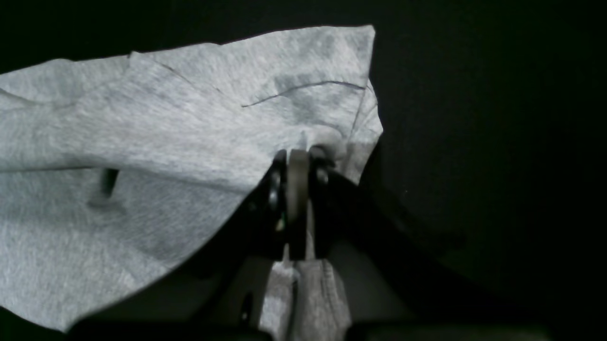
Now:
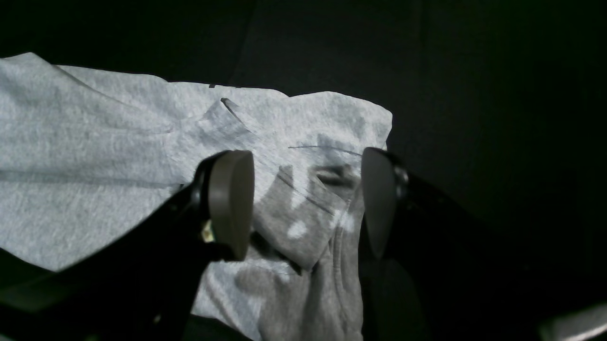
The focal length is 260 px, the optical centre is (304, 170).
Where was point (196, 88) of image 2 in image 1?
[112, 62]
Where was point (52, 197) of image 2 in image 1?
out of view
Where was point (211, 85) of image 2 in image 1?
[129, 55]
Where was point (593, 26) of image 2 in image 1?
out of view
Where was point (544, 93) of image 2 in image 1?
out of view
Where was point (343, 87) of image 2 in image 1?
[310, 19]
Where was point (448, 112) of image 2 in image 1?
[463, 21]
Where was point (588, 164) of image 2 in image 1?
out of view
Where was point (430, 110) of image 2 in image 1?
[438, 24]
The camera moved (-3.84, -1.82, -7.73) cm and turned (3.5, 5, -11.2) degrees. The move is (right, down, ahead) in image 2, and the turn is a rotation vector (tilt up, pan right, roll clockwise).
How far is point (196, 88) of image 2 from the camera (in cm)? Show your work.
Match in image 1: (112, 62)
Lens distortion: small
Corrected for the turn = (112, 62) rotated by (-3.5, -5, 11.2) degrees = (106, 35)
Disparity in x = 106 - 196 = -90 px
Pixels from centre = 106 - 304 = -198 px
Depth = (focal length * move right - pixels from centre * move ahead) / disparity = (260 * (-3.84) - (-198) * (-7.73)) / (-90) = (-998.4 - 1530.54) / (-90) = -2528.94 / (-90) = 28.1 cm
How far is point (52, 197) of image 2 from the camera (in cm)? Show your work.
Match in image 1: out of view, so can't triangulate
Depth ~ 23.6 cm
